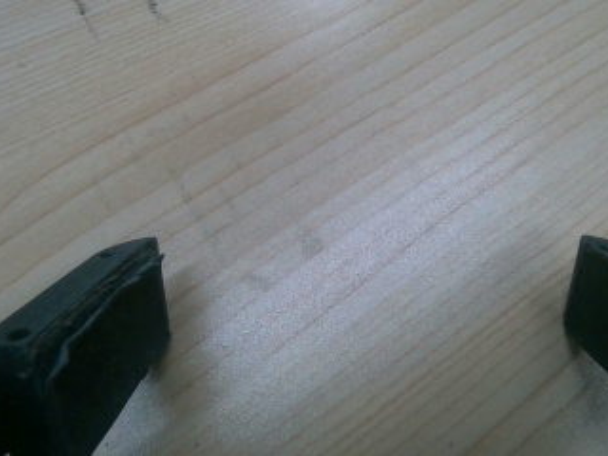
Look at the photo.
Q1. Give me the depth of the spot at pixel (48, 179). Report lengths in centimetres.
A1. 11.7

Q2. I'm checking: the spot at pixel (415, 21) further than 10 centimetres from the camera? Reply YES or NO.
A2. YES

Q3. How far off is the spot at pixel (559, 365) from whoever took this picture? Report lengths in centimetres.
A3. 9.3

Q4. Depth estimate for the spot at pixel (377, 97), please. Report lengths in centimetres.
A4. 12.3

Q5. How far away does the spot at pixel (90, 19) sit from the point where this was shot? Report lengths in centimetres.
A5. 14.0

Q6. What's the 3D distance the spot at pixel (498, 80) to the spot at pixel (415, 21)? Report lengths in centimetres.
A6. 3.4

